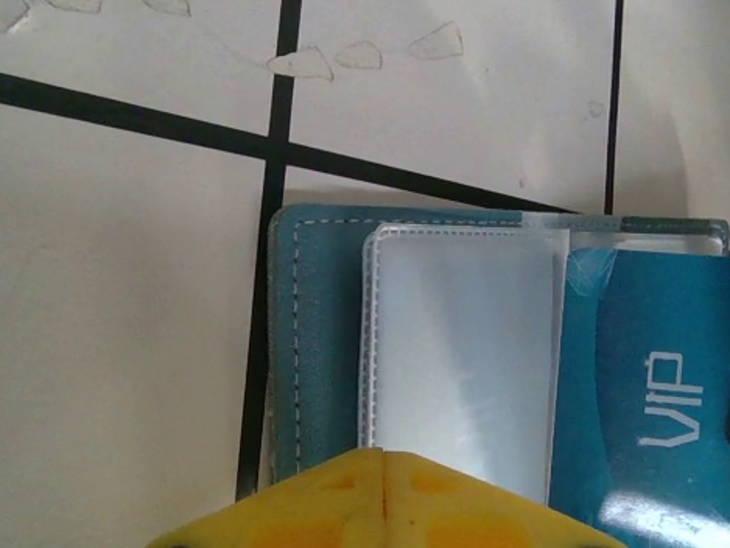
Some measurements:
- Work out how far the blue credit card @ [665, 410] is from the camera's viewpoint.
- From where the picture was taken, the blue credit card @ [665, 410] is about 0.130m away.
- Need depth of point [408, 70] from the camera.
- Point [408, 70] sits 0.119m from the camera.
- How far off is point [691, 164] from the blue credit card @ [665, 410]?
- Going straight from the blue credit card @ [665, 410] to point [691, 164] covers 0.095m.
- Please verify whether the lens is less than 0.04m from point [55, 200]. Return a boolean.
- false
